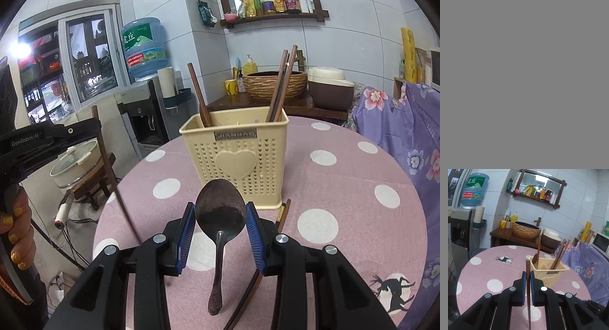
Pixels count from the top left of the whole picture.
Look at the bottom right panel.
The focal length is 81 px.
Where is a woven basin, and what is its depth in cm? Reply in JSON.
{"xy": [526, 230], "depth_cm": 85.6}
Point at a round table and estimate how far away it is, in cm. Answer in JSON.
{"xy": [478, 282], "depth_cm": 27.9}
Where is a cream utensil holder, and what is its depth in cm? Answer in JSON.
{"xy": [547, 274], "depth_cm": 26.2}
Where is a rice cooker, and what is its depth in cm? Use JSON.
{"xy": [551, 239], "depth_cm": 83.3}
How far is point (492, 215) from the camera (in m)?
0.80
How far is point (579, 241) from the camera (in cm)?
112.5
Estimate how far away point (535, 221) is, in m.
1.08
